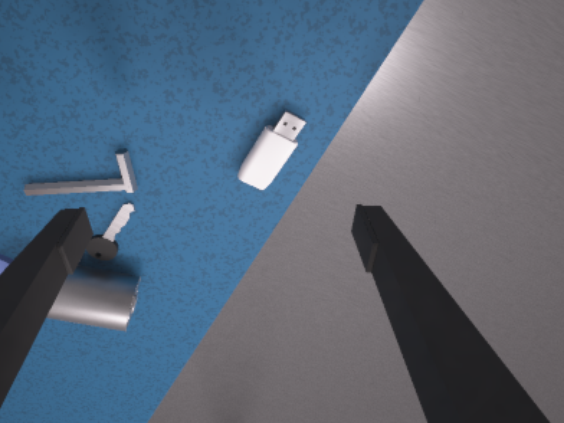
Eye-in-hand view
What's the length of the vector from the battery @ 97,298 to the plug @ 271,150? Give it in centimeters. Answer in a sentence. They're about 14 cm apart.
What's the length of the vector from pixel 97,26 to the hex key @ 91,184? Give it in centimeters. Answer in a sentence. They're about 8 cm apart.
What's the length of the vector from pixel 158,102 to pixel 167,2? Give it in centimeters. Answer in a sentence. They're about 5 cm apart.
What's the length of the vector from pixel 563,301 to pixel 210,358? Give it in centimeters. Answer in a sentence. They're about 146 cm apart.
What's the length of the vector from pixel 160,197 to pixel 68,366? Give it in centimeters. Answer in a sentence. They're about 20 cm apart.
